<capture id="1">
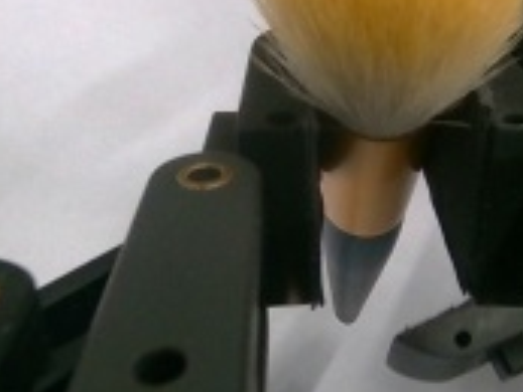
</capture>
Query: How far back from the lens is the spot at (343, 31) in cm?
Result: 7.7
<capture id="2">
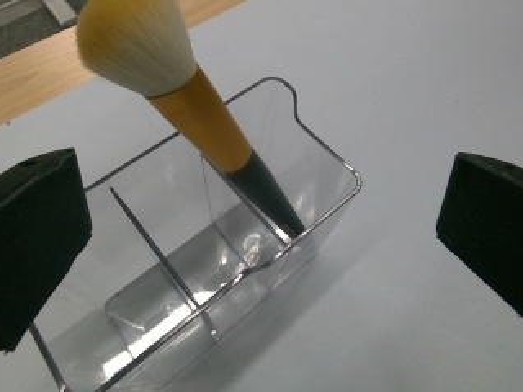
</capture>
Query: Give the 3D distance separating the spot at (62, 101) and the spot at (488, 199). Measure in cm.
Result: 28.9
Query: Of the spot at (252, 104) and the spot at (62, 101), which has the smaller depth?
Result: spot at (252, 104)
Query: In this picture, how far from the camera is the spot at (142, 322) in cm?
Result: 19.9
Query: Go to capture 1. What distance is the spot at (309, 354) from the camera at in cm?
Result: 22.9
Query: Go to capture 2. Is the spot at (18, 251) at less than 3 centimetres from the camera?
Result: No
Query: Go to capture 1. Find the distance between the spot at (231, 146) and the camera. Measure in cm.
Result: 9.3
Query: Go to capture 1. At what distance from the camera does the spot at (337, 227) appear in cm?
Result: 12.6
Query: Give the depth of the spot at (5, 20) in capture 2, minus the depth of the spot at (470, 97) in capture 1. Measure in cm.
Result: 111.4
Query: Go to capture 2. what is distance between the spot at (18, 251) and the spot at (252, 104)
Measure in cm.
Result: 11.6
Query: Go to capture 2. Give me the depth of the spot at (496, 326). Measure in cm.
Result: 21.1
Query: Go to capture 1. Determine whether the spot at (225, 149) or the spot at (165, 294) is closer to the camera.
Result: spot at (165, 294)
